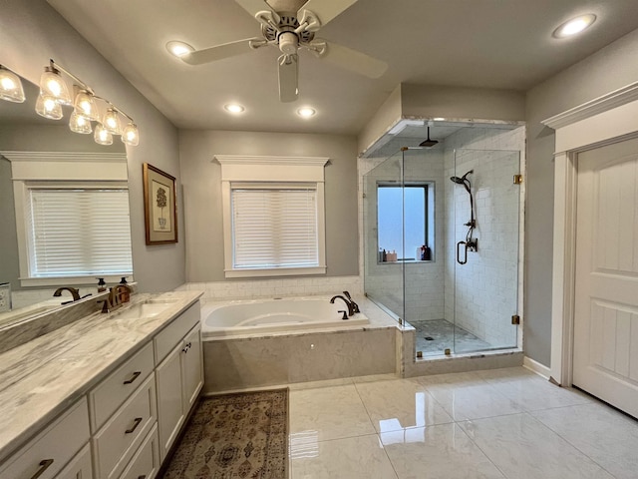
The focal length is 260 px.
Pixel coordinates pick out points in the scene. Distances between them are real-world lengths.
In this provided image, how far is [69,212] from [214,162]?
5.95 feet

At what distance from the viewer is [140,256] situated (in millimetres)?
2137

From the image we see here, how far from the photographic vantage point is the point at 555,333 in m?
2.16

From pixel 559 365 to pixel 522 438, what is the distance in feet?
2.94

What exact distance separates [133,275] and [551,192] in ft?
11.2

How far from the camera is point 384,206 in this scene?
327cm

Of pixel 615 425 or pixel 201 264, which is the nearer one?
pixel 615 425

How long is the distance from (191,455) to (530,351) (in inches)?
112

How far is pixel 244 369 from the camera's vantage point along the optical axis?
7.16 ft

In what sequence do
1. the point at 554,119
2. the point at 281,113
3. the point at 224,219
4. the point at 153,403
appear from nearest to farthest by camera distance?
the point at 153,403 < the point at 554,119 < the point at 281,113 < the point at 224,219

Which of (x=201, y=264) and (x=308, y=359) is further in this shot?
(x=201, y=264)

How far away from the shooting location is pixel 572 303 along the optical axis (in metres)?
2.08

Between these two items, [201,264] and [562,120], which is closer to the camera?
[562,120]

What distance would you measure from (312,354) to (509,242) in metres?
2.21

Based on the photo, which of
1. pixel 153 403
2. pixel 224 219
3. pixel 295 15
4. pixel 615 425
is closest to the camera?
pixel 295 15

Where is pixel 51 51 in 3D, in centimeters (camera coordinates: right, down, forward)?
(-142, -99, 138)

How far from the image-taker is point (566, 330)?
2.10 m

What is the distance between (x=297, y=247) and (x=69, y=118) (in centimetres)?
230

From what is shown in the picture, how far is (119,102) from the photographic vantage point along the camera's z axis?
6.39 ft

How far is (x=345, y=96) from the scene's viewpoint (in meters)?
2.35

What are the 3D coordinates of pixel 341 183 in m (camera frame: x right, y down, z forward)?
(0.29, -0.72, 3.36)

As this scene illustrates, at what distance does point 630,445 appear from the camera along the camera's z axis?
1.54m

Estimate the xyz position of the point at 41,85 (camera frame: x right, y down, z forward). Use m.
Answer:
(-1.37, -0.76, 1.29)
